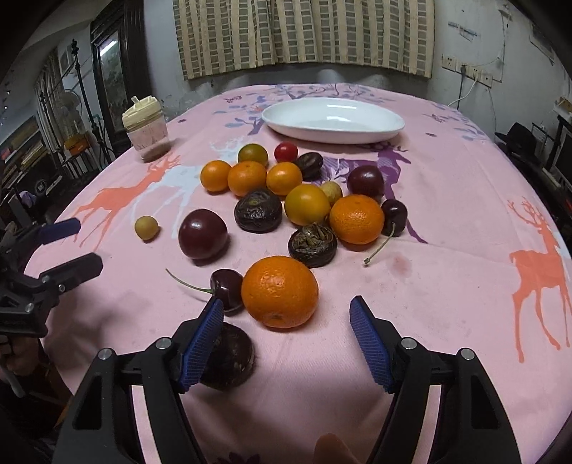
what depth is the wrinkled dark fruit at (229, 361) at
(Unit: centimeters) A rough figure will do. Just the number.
10
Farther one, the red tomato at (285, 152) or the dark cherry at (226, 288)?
red tomato
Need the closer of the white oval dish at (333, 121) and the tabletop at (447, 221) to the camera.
tabletop
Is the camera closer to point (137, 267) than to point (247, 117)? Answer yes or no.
yes
